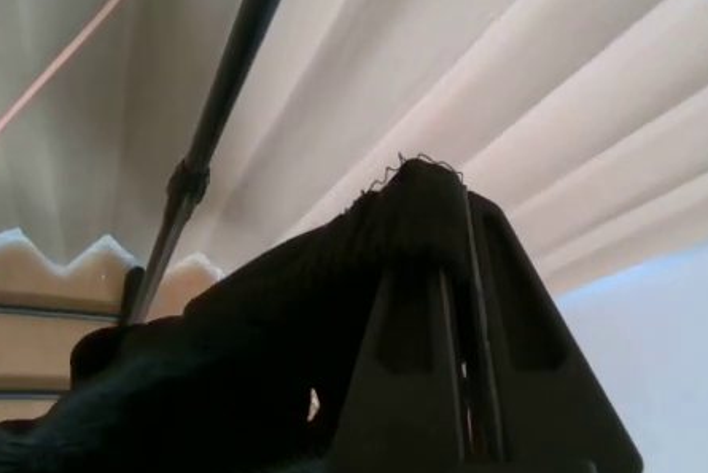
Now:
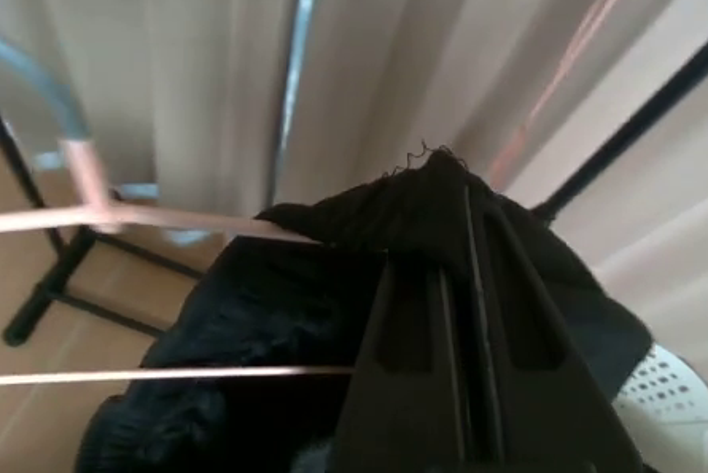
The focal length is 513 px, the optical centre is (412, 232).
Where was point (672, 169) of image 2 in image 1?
[372, 80]
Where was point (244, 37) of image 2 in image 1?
out of view
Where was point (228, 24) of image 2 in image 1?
out of view
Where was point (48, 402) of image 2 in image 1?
out of view
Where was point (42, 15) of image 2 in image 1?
out of view
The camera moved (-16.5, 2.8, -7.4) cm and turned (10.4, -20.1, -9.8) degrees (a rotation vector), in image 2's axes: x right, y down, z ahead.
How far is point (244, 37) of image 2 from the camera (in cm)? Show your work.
In image 1: out of view, so can't triangulate
Depth ≈ 74.5 cm
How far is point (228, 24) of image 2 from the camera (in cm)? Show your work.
In image 1: out of view, so can't triangulate
Depth ≈ 73.6 cm
